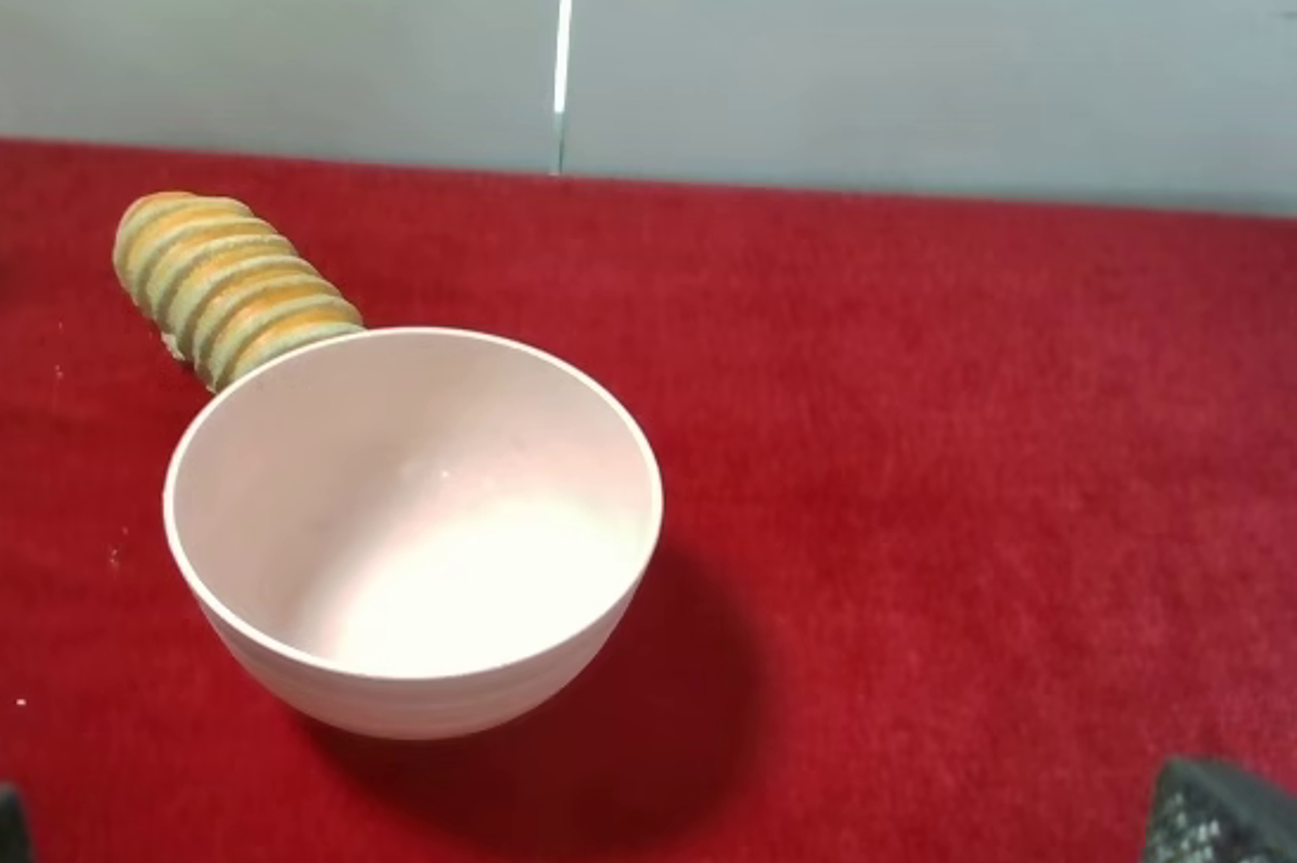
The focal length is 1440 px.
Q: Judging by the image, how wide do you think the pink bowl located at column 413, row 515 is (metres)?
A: Best guess: 0.142 m.
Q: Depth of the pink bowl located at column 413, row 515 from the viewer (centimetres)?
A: About 49.7 cm.
